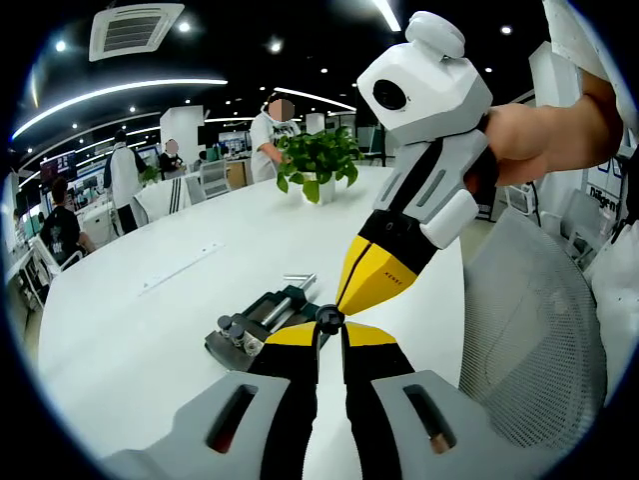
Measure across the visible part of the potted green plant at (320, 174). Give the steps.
Physical span ~ 25.6 cm
Opposite edges: (314, 134), (325, 202)
Span in the image = sqrt((325 - 314)**2 + (202 - 134)**2) = 69 px
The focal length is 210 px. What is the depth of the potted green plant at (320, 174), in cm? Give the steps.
Depth = focal length * physical span / span in the image = 210 * 25.6 / 69 = 77.9 cm
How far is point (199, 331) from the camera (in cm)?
25.9
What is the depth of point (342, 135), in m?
0.717
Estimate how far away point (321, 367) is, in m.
0.219
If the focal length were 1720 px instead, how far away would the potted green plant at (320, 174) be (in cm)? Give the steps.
Depth = focal length * physical span / span in the image = 1720 * 25.6 / 69 = 638.1 cm
